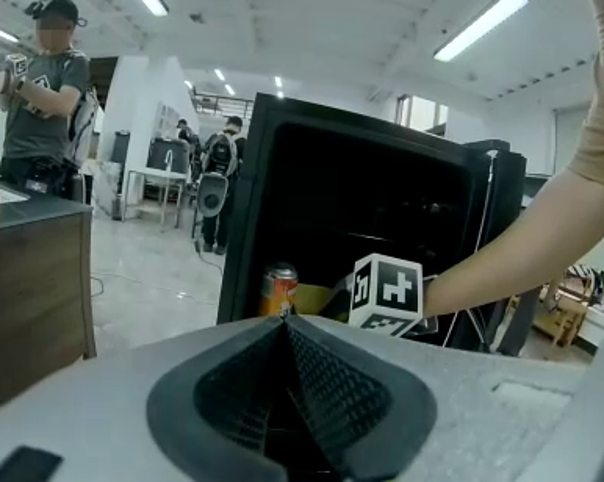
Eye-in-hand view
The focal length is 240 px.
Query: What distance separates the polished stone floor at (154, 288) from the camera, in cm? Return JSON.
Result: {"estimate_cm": 166.0}
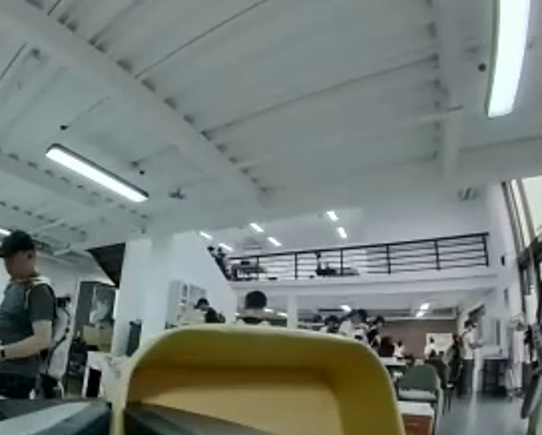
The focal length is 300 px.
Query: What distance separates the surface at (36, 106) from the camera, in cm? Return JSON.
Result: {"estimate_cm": 196.5}
